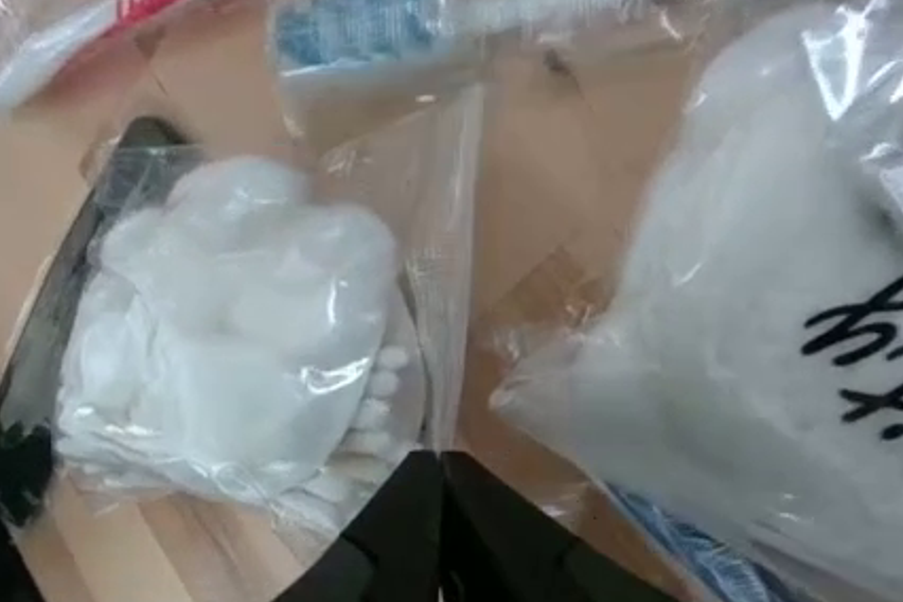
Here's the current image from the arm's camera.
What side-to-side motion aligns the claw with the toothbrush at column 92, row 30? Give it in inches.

3 in left

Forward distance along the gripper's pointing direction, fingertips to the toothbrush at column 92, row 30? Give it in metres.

0.09 m

